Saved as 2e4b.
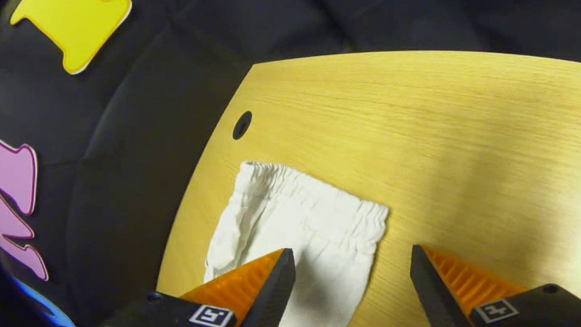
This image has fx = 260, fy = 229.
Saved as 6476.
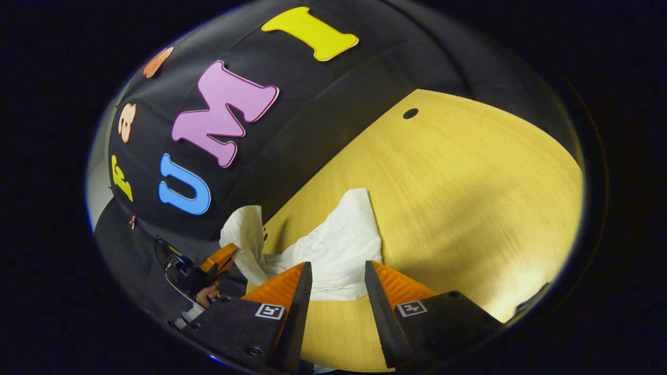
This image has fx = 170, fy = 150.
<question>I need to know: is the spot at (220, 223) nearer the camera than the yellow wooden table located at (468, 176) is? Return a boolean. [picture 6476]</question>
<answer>false</answer>
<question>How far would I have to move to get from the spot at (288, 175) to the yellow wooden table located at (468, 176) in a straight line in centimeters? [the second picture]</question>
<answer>57.8 centimetres</answer>
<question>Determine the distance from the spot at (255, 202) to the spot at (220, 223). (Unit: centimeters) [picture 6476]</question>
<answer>26.8 centimetres</answer>
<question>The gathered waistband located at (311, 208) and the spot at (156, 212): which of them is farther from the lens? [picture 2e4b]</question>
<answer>the spot at (156, 212)</answer>
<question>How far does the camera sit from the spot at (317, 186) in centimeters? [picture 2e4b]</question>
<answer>20.5 centimetres</answer>
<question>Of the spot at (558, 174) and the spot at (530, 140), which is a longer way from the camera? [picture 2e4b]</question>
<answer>the spot at (530, 140)</answer>
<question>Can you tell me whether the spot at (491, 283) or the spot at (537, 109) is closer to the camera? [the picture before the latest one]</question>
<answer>the spot at (491, 283)</answer>
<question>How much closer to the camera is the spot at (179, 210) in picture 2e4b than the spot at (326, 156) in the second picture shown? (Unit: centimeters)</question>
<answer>10.6 centimetres</answer>
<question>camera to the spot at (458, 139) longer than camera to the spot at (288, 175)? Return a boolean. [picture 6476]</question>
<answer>false</answer>
